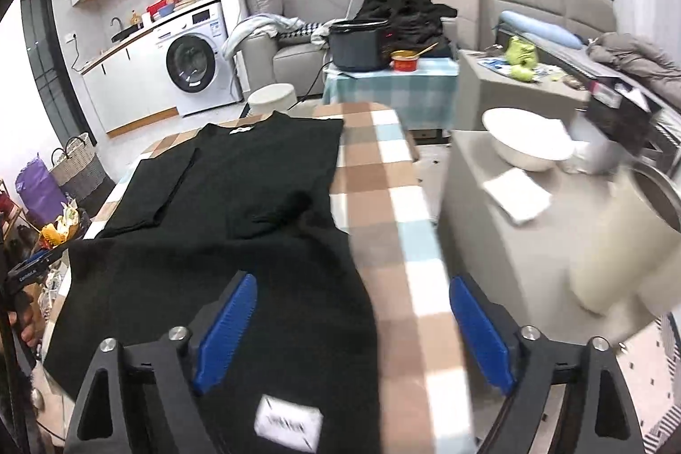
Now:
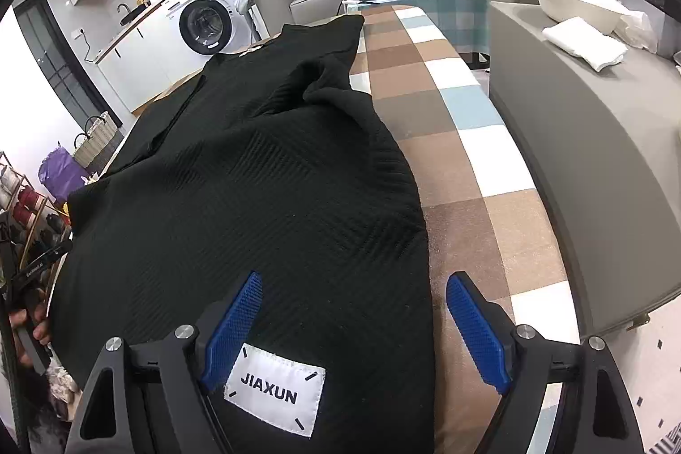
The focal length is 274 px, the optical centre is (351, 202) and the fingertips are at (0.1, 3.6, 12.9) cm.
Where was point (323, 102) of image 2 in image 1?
[312, 236]
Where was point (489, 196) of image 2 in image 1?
[422, 316]
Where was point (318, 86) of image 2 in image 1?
[307, 216]
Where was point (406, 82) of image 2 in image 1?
[373, 211]
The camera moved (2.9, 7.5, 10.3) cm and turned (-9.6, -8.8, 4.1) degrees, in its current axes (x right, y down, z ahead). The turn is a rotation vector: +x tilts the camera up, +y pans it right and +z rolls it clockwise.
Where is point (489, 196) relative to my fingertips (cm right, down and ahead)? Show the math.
Match in image 1: (422, 316)
Lens distortion: too large to triangulate
Depth ≈ 17.4 cm
Right of the camera ≈ 9.7 cm
Down from the camera ≈ -0.5 cm
From the fingertips = (right, down, depth) − fingertips = (9.7, -0.5, 17.4) − (0.1, 3.6, 12.9) = (9.6, -4.1, 4.5) cm
Is that point where the fingertips would close? no
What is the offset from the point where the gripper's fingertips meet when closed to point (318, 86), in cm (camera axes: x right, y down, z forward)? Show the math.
Match in image 1: (307, 216)
Lens distortion: too large to triangulate
Depth ≈ 25.0 cm
Right of the camera ≈ -3.2 cm
Down from the camera ≈ -11.4 cm
From the fingertips = (right, down, depth) − fingertips = (-3.2, -11.4, 25.0) − (0.1, 3.6, 12.9) = (-3.3, -15.0, 12.1) cm
Is that point where the fingertips would close? no
